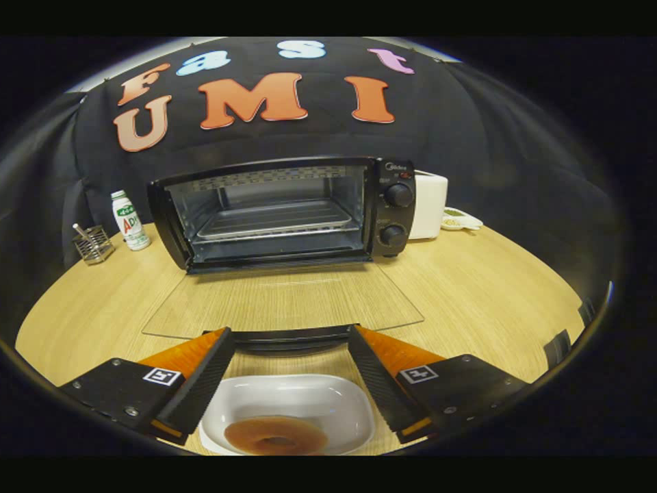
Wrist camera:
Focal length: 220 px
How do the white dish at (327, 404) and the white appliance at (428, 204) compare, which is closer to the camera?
the white dish
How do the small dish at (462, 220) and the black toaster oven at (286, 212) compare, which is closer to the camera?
the black toaster oven
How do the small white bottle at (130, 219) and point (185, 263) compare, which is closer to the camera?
point (185, 263)
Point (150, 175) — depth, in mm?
roughly 658 mm
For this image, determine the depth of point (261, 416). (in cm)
roughly 12.4 cm
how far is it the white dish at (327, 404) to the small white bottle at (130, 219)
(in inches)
roughly 23.2 in
